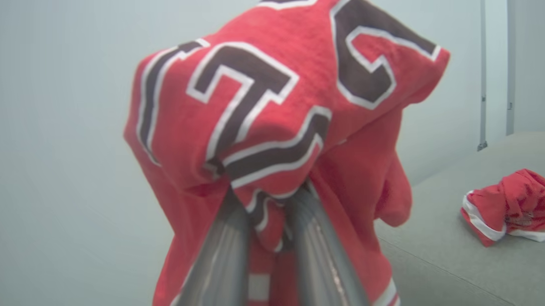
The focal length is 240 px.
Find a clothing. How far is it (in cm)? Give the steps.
Position in the image: (520, 207)
Edges: (523, 169), (528, 238)
Size in the image = sqrt((528 - 523)^2 + (238 - 169)^2) = 69 px
Actual size: about 11.1 cm
Distance from the camera = focal length * actual size / size in the image = 240 * 11.1 / 69 = 38.6 cm
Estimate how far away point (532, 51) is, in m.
0.955
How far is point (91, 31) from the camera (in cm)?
44.4
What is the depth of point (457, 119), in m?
1.179
